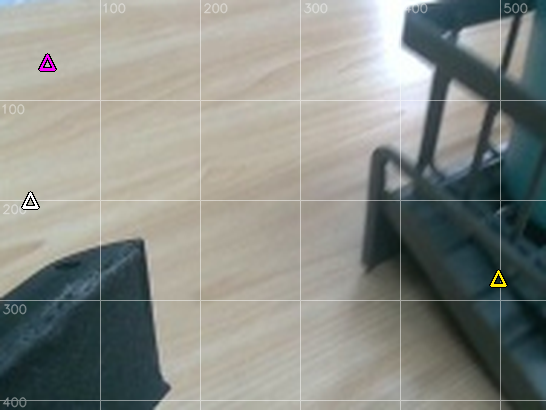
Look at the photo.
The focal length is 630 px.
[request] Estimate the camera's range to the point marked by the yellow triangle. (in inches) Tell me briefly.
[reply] It's roughly 7.5 inches from the lens.
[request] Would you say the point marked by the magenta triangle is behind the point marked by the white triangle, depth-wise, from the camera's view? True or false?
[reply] true
